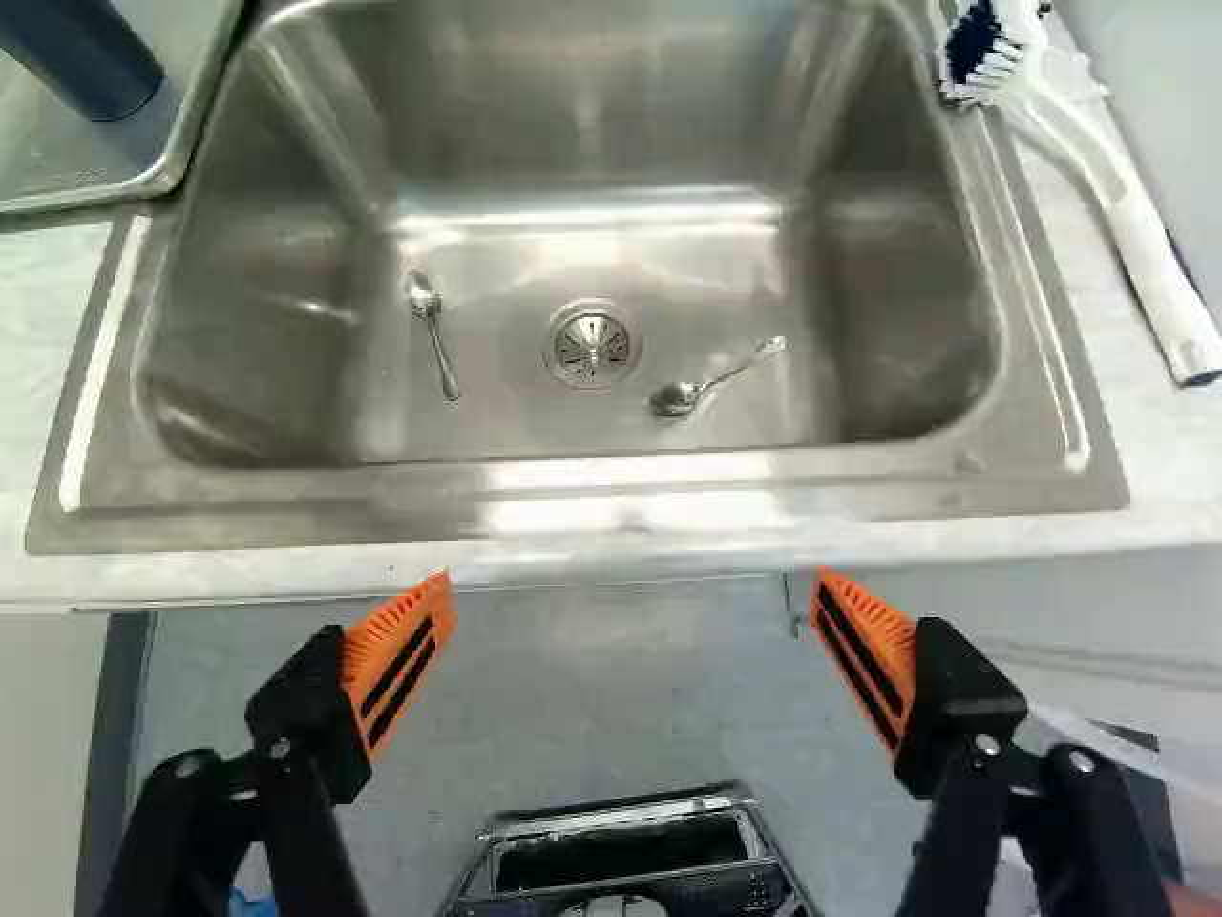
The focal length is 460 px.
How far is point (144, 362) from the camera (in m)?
0.276
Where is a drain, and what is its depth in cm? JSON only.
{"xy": [592, 348], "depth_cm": 51.6}
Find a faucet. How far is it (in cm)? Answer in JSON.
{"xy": [426, 300], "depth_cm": 50.7}
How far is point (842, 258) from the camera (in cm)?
46.4
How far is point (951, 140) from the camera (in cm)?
32.8
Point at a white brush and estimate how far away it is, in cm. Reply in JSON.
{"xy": [995, 46], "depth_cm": 28.7}
